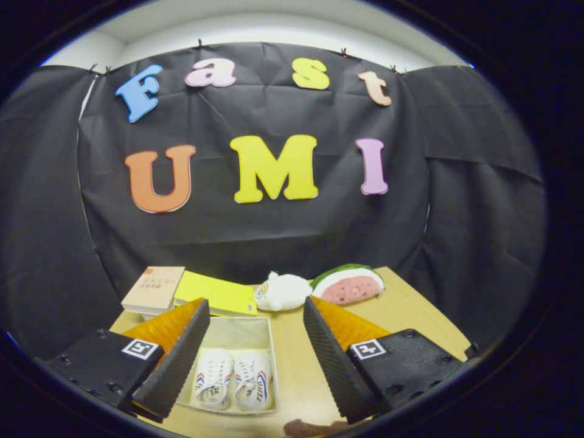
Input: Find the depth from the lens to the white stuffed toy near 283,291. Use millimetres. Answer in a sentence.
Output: The camera is separated from the white stuffed toy near 283,291 by 485 mm.
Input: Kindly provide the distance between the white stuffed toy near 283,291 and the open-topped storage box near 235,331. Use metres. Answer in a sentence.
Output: Measured in 3D, the distance from the white stuffed toy near 283,291 to the open-topped storage box near 235,331 is 0.186 m.
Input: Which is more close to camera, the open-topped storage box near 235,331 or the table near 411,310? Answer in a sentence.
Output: Comparing how far the open-topped storage box near 235,331 and the table near 411,310 are from the camera, the nearer is the open-topped storage box.
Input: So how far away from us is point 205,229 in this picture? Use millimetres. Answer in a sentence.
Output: In camera coordinates, point 205,229 has a depth of 675 mm.
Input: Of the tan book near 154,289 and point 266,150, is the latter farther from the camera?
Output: yes
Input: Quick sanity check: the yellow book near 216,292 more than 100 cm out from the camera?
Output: no
